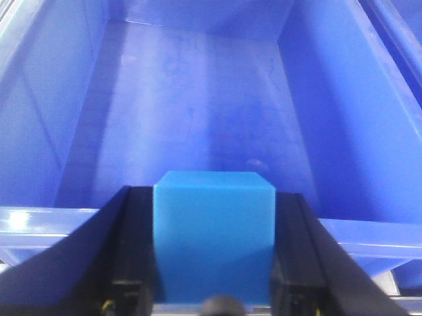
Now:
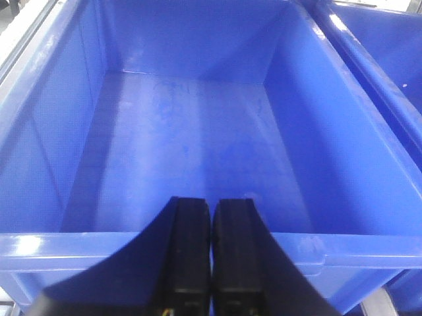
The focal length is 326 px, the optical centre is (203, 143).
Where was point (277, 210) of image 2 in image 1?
[283, 180]
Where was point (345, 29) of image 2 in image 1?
out of view
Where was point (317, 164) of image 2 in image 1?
[330, 134]
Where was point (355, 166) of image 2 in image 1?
[372, 141]
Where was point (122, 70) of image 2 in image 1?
[126, 19]
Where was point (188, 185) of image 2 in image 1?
[192, 150]
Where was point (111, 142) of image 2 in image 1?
[112, 100]
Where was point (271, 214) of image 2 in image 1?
[276, 184]
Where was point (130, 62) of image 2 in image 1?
[133, 11]
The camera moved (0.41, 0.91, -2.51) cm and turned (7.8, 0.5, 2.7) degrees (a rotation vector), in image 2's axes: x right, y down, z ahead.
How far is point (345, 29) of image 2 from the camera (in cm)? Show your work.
Same point in image 1: out of view, so can't triangulate
Depth ≈ 49.2 cm
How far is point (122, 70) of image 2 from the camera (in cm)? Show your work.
Same point in image 1: (126, 19)
Lens distortion: small
Corrected for the turn = (126, 19) rotated by (-7.8, -0.5, -2.7) degrees = (122, 71)
Disparity in y = 71 − 70 = 1 px, too small to triangulate
Depth ≈ 62.0 cm
